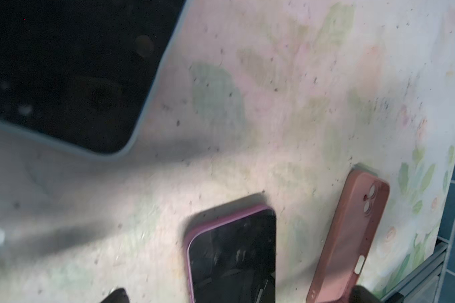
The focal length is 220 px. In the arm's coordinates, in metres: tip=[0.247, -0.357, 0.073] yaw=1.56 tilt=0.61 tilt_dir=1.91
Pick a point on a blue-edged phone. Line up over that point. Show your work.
Blue-edged phone: pixel (29, 35)
Going straight down, the gripper lands at: (187, 236)
Error right in the picture ≈ -0.054 m
Error up in the picture ≈ 0.096 m
Picture right, in the arm's axes = (cos(yaw), sin(yaw)) = (cos(1.56), sin(1.56)) = (0.011, 1.000)
Picture up, in the arm's axes = (-sin(yaw), cos(yaw)) = (-1.000, 0.011)
Move = error right × picture right + error up × picture up = -0.054 × (0.011, 1.000) + 0.096 × (-1.000, 0.011) = (-0.097, -0.053) m
Target = tip + move = (0.247, -0.357) + (-0.097, -0.053) = (0.150, -0.410) m
Distance to move = √((-0.097)² + (-0.053)²) = 0.111 m
Lined up before moving (within 0.02 m)? 0.111 ≥ 0.02, so no
